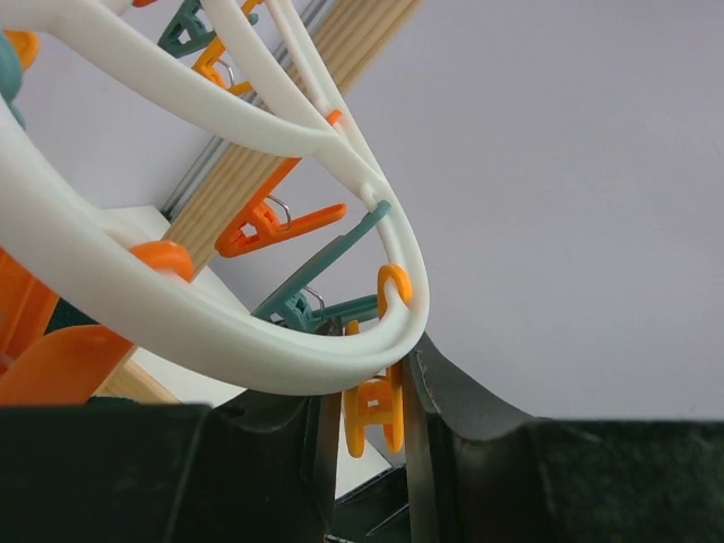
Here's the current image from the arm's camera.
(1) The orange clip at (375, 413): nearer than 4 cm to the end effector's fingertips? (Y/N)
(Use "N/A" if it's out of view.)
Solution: Y
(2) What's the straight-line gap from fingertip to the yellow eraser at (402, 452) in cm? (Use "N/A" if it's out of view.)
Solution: N/A
